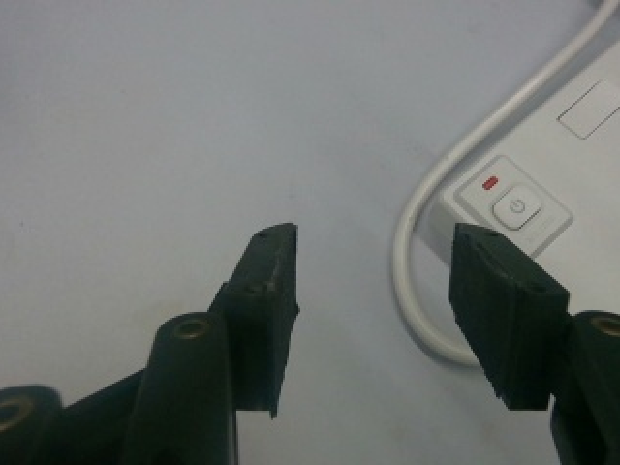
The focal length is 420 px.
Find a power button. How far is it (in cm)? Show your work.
Pixel: (518, 206)
Edge pixels: (506, 196), (528, 218)
Size in the image = sqrt((528 - 506)^2 + (218 - 196)^2) = 31 px
Actual size: about 1.2 cm
Depth = focal length * actual size / size in the image = 420 * 1.2 / 31 = 16.3 cm
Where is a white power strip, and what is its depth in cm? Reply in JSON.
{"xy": [609, 185], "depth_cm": 16.5}
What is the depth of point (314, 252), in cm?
19.0
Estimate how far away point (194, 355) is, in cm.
6.4
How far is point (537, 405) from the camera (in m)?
0.08
